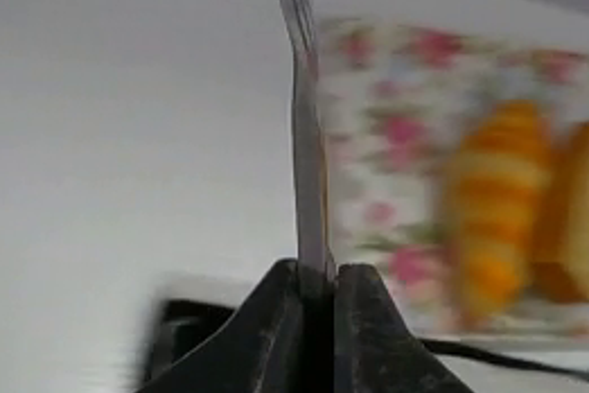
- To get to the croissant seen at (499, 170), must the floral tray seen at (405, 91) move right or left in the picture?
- Right.
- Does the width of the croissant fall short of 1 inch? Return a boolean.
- False
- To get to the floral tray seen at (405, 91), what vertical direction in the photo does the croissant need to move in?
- Up.
